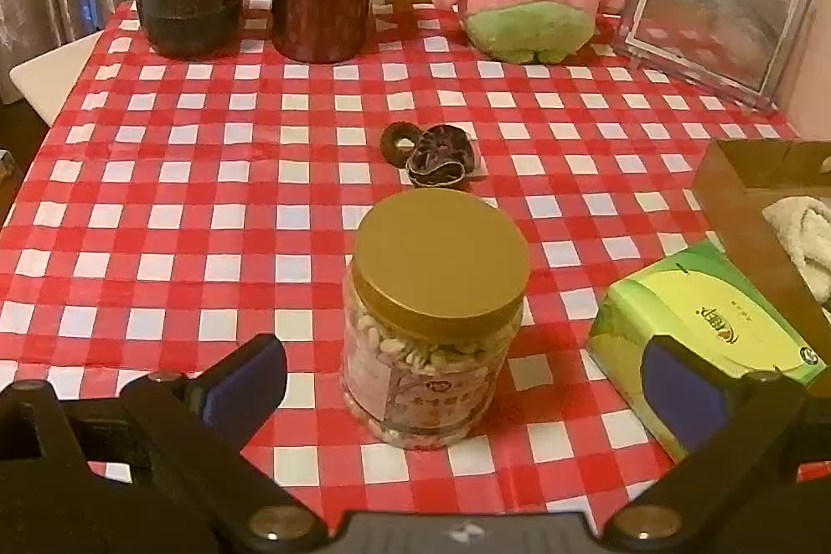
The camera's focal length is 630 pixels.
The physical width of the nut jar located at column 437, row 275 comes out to 9 centimeters.
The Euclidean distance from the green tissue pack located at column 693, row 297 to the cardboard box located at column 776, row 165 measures 29 centimeters.
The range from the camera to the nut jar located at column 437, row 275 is 30 centimeters.
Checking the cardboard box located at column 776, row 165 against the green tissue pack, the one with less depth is the green tissue pack.
